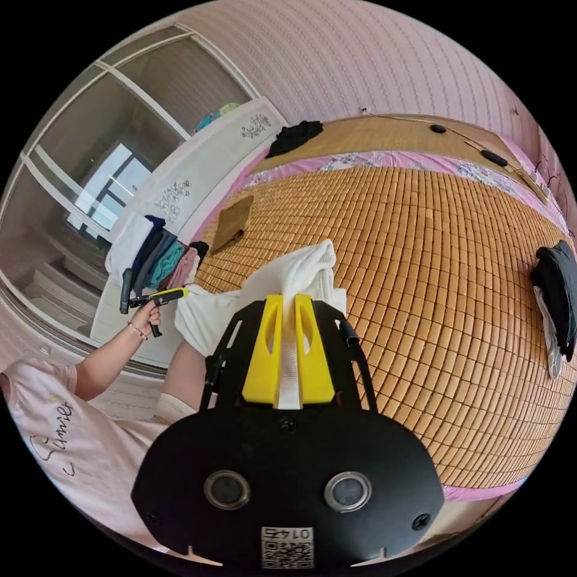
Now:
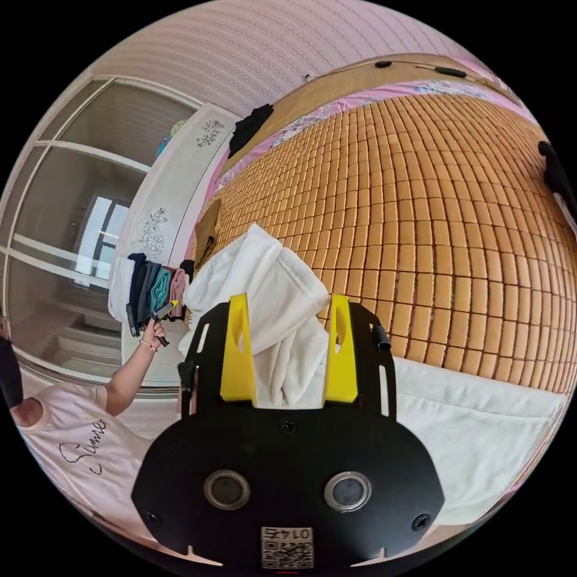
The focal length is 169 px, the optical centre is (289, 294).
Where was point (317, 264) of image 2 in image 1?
[351, 291]
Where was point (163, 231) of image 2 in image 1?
[181, 204]
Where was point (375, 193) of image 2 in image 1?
[405, 253]
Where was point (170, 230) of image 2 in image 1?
[189, 206]
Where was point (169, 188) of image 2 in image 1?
[201, 164]
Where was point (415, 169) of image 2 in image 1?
[438, 246]
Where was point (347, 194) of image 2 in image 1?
[385, 246]
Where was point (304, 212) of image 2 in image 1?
[345, 245]
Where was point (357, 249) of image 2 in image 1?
[383, 290]
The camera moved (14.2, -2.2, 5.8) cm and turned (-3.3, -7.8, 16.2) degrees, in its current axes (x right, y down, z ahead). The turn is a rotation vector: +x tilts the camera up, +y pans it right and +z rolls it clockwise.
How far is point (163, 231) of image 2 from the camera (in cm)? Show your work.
Same point in image 1: (181, 204)
Lens distortion: too large to triangulate
Depth by eye ≈ 107.3 cm
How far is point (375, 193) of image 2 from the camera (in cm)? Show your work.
Same point in image 1: (405, 253)
Lens distortion: too large to triangulate
Depth by eye ≈ 26.0 cm
